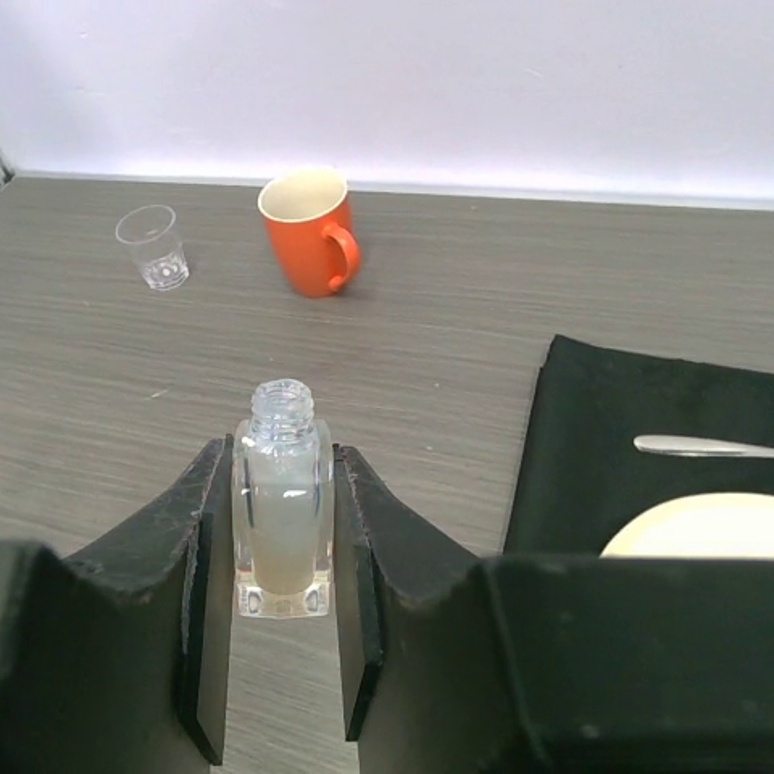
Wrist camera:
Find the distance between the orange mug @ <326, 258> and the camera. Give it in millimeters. approximately 579 millimeters
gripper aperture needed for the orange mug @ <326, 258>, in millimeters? approximately 75 millimeters
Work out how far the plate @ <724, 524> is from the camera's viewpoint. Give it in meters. approximately 0.401 meters
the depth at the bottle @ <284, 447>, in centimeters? approximately 12.5 centimeters
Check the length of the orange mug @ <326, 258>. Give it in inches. approximately 4.7 inches
